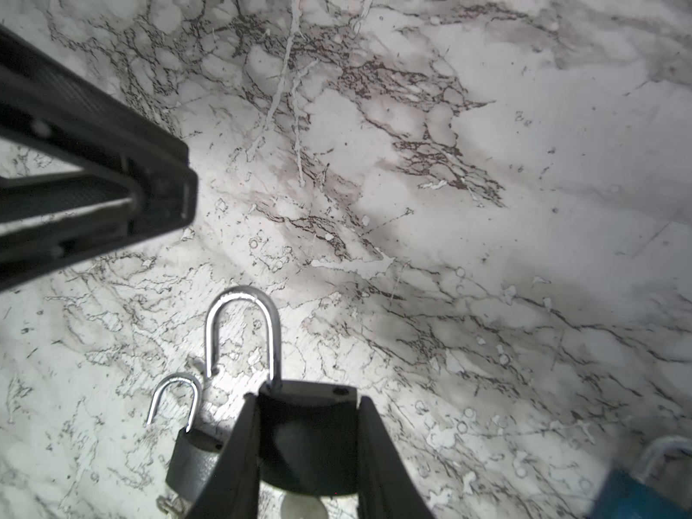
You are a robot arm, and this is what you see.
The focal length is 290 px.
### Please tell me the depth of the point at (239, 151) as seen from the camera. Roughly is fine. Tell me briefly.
It's about 18 centimeters away.

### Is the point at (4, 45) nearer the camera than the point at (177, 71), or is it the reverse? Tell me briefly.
Closer: the point at (4, 45)

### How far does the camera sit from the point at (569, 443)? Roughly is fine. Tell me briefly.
About 16 centimeters from the camera.

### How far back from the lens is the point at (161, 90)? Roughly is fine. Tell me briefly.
Looks like 19 centimeters.

